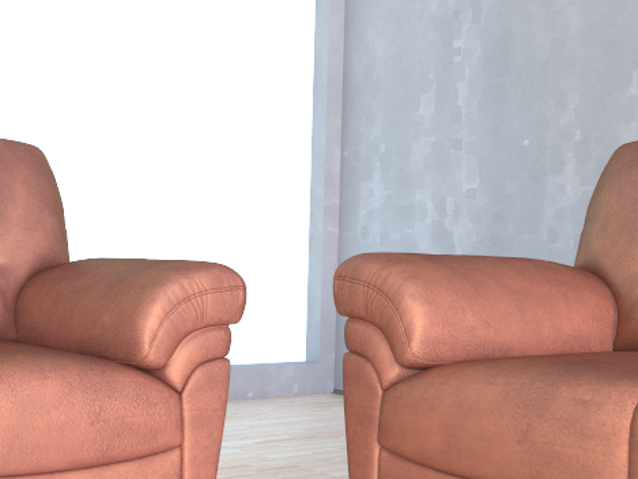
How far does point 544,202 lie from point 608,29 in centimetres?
65

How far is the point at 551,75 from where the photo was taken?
4458mm

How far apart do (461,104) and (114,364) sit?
8.71 ft

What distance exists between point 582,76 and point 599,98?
113mm

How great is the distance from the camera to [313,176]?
5399mm

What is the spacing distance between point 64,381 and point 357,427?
64 centimetres

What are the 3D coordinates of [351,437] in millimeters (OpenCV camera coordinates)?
(71, 431, 2605)

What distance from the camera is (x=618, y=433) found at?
206 centimetres

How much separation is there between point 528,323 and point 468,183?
215 cm

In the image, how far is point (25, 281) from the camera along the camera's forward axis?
2.97m

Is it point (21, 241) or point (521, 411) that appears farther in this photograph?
point (21, 241)

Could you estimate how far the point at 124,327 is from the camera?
8.26 feet

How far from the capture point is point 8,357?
238 cm

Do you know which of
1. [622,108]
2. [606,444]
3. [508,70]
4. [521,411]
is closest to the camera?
[606,444]

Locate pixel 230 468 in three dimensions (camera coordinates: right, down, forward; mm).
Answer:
(-261, 676, 3524)

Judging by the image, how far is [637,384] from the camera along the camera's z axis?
210 centimetres

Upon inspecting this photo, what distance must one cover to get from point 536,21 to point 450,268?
2147 millimetres

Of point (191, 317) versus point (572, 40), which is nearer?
point (191, 317)

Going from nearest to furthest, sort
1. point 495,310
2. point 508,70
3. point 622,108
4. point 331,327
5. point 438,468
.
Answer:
point 438,468
point 495,310
point 622,108
point 508,70
point 331,327

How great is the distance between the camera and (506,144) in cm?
462

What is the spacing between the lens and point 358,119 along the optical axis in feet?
17.4

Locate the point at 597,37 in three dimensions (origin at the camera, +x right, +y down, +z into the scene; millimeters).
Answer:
(983, -709, 4301)

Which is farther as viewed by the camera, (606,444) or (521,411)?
(521,411)
